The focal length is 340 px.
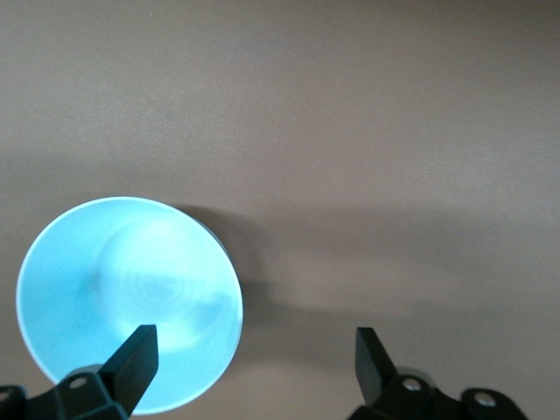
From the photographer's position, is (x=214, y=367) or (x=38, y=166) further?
(x=38, y=166)

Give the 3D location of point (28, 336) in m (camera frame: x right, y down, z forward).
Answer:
(-0.135, 0.066, 0.178)

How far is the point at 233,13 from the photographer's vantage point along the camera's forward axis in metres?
0.202

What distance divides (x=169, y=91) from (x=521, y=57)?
0.216 metres

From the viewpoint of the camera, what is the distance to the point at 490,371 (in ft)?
0.737

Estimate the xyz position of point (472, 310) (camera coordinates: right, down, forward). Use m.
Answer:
(0.125, 0.065, 0.220)

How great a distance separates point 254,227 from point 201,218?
34 mm

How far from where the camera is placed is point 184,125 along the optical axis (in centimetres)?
20.9

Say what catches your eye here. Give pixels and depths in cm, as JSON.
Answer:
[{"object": "blue bowl", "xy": [123, 289], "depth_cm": 21.7}]

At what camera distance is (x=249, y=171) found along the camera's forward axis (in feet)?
0.695

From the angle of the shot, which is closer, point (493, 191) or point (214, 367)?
point (214, 367)

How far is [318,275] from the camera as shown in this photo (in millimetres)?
219

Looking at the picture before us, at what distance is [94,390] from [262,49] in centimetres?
18.9

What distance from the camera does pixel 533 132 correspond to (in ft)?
0.682

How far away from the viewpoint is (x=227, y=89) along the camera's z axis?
0.207m

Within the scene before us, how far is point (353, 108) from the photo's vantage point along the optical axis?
20.7cm

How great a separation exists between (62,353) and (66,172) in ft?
0.355
